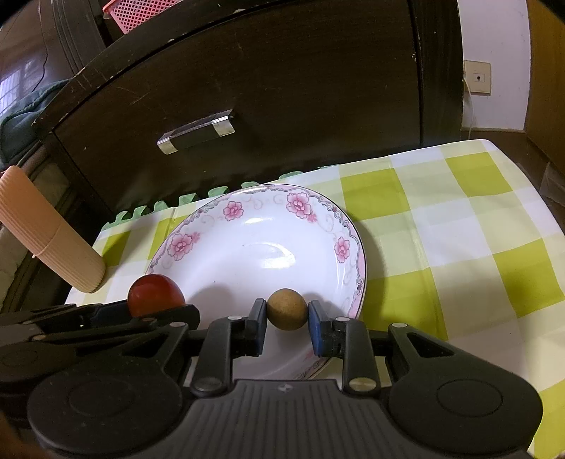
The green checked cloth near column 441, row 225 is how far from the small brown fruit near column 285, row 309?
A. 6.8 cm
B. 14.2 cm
B. 14.2 cm
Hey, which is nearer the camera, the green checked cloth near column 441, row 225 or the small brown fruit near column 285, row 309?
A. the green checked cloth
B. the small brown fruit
B. the small brown fruit
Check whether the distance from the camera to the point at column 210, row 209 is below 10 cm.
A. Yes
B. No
B. No
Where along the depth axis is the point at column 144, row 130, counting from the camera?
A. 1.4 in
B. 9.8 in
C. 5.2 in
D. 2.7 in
B. 9.8 in
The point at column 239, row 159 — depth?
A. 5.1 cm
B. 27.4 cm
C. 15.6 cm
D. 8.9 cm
B. 27.4 cm
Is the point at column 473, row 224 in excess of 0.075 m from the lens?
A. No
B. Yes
B. Yes
